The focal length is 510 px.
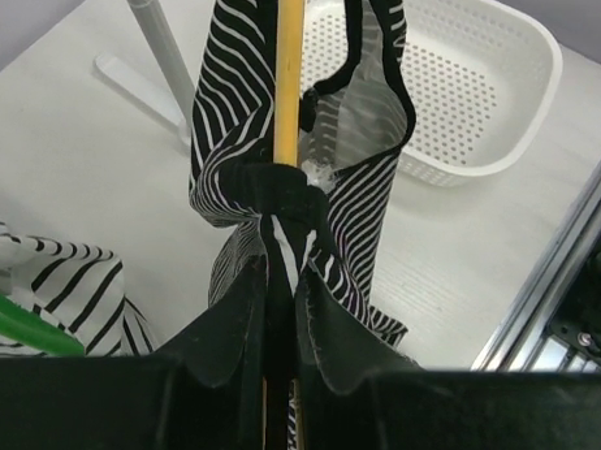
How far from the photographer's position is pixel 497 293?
1.873 feet

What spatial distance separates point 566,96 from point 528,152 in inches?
4.10

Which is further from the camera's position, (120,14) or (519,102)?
(120,14)

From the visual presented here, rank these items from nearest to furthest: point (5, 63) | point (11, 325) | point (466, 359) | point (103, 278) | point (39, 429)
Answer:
point (39, 429), point (11, 325), point (103, 278), point (466, 359), point (5, 63)

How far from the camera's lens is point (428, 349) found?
54.9 centimetres

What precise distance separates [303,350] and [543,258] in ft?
1.883

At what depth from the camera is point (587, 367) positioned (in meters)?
0.543

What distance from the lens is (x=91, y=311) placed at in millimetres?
323

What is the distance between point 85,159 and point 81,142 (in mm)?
26

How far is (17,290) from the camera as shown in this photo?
0.870 ft

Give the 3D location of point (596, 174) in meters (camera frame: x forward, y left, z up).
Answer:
(0.629, -0.360, 0.062)

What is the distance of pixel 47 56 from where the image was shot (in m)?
0.682

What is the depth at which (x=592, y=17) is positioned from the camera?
2.231 feet

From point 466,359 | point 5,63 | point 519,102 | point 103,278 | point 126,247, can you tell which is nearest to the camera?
point 103,278

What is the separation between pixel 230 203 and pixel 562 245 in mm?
542

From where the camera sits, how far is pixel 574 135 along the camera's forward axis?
64.2 centimetres

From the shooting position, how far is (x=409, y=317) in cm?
56.0

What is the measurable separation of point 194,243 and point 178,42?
300mm

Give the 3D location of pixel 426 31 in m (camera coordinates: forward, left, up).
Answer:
(0.681, -0.169, 0.261)

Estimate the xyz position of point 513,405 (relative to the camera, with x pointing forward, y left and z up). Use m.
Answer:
(0.033, -0.013, -0.011)

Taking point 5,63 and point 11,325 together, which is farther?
point 5,63

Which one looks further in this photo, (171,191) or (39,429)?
(171,191)
